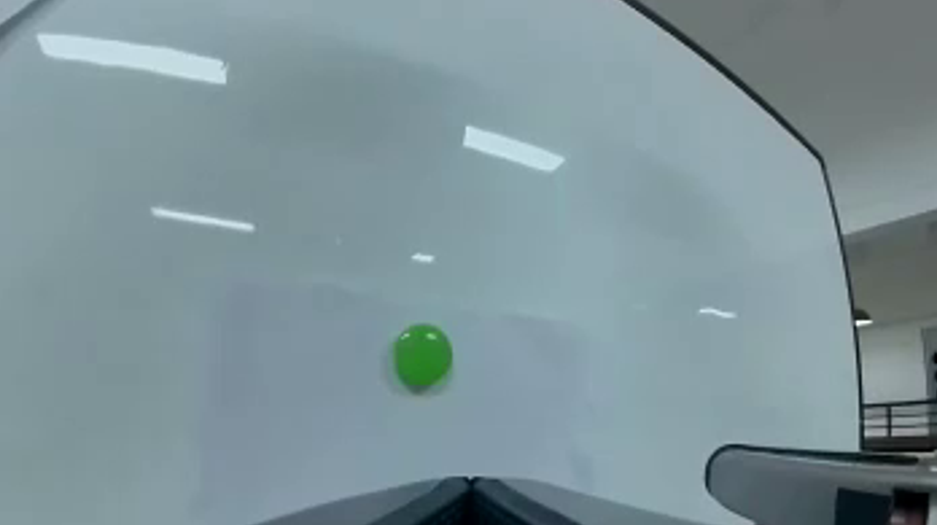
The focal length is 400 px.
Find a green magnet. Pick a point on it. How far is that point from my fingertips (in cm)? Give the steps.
Where the fingertips would meet: at (511, 464), depth ≈ 11.0 cm
Green magnet: at (421, 359), depth ≈ 19.5 cm
Ahead = object depth - fingertip depth = 19.5 - 11.0 = 8.5 cm
Right of the fingertips ≈ -3.9 cm
Down from the fingertips ≈ -1.3 cm
Distance = √(ahead² + right² + down²) = √(8.5² + (-3.9)² + (-1.3)²) = 9.4 cm
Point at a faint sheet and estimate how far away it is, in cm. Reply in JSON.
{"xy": [526, 386], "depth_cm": 22.3}
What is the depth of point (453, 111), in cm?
24.1
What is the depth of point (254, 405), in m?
0.158
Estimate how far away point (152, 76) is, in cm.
16.0
